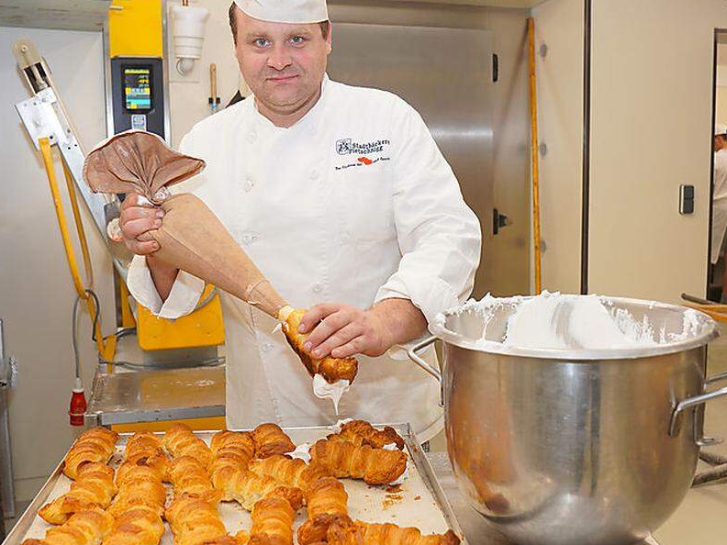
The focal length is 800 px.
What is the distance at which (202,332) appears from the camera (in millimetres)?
2714

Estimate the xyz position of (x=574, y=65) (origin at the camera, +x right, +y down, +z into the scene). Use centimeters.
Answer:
(113, -111, 426)

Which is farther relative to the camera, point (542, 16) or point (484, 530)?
point (542, 16)

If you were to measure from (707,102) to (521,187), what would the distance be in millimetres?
1108

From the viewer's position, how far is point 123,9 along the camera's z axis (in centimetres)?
297

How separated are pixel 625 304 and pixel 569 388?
13.8 inches

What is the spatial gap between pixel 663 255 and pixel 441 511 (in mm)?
3640

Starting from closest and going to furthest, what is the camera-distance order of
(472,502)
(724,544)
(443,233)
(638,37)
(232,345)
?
1. (472,502)
2. (443,233)
3. (232,345)
4. (724,544)
5. (638,37)

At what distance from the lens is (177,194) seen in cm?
140

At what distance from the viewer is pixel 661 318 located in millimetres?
1109

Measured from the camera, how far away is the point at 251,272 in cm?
136

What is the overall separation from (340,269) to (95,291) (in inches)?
69.9

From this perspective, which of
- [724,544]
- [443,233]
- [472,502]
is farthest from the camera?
[724,544]

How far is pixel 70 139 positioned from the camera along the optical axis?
3.06 metres

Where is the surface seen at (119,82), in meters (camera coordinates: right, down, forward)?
(-0.92, -0.72, 3.06)

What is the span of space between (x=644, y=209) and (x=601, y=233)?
0.97 ft

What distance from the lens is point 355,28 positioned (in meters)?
4.29

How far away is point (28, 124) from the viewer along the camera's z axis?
10.0 ft

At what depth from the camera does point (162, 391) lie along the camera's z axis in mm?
2479

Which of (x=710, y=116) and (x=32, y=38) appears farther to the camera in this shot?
(x=710, y=116)

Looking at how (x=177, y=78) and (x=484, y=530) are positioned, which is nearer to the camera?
(x=484, y=530)

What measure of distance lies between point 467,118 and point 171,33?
1.97 m

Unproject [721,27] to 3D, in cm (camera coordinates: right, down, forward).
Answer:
(197, -134, 435)
